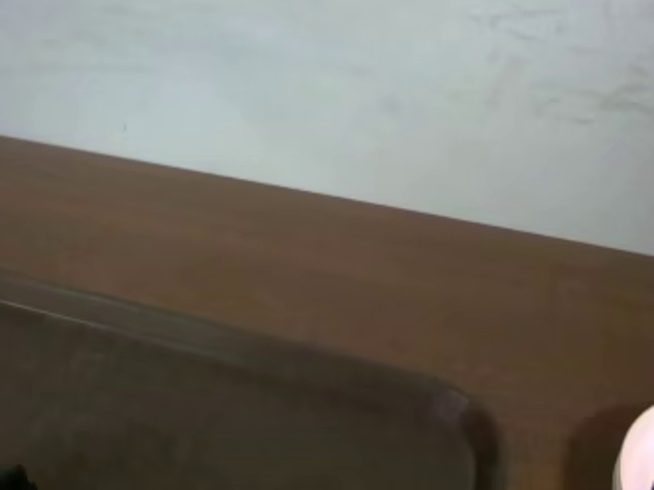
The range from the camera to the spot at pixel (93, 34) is 63.1 centimeters.
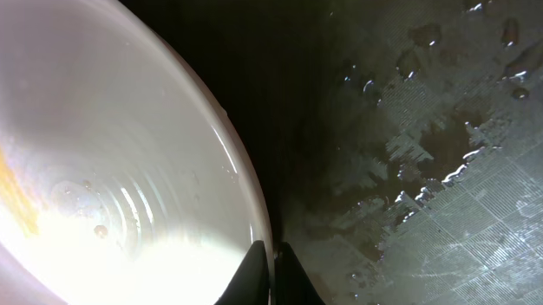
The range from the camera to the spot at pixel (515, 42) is 6.6 centimeters.
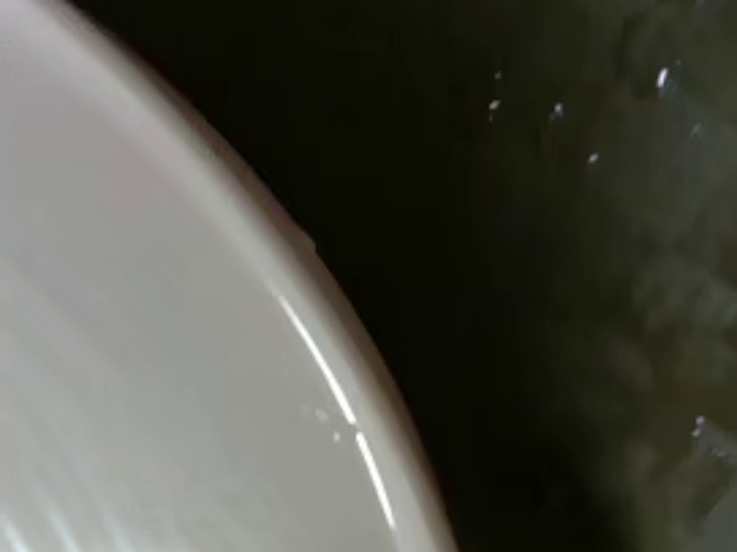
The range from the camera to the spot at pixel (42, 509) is 11.1 centimeters.
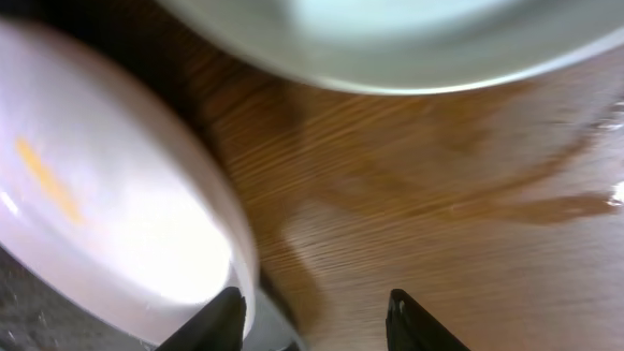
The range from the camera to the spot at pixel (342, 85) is 11.0 centimeters.
